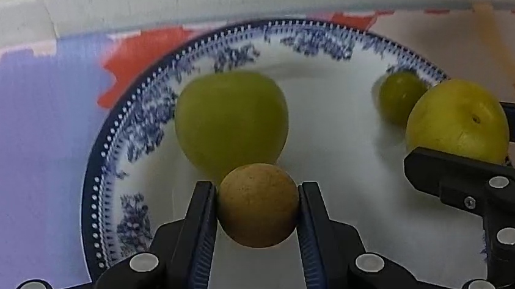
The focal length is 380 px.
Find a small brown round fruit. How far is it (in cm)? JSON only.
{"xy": [259, 213], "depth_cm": 10.1}
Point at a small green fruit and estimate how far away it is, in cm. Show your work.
Position in the image: (401, 94)
Opposite edges: (383, 120), (413, 71)
Apparent size = √((413 - 383)² + (120 - 71)²) = 57 px
Real size ≈ 3.1 cm
Distance = focal length × real size / apparent size = 380 × 3.1 / 57 = 20.7 cm
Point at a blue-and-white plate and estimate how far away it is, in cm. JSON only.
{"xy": [138, 123], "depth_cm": 17.5}
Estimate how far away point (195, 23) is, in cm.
22.7
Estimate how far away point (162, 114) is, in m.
0.18
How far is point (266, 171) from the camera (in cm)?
11.0
